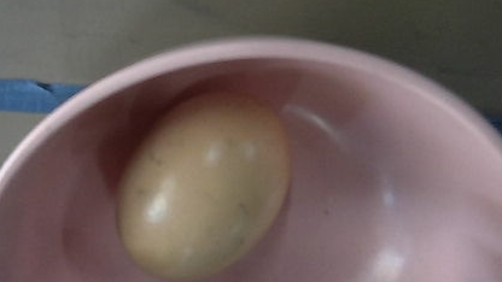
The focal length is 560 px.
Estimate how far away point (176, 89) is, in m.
0.153
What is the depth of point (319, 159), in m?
0.167
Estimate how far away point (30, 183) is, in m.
0.133
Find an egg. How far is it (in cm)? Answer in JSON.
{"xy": [204, 182], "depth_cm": 14.4}
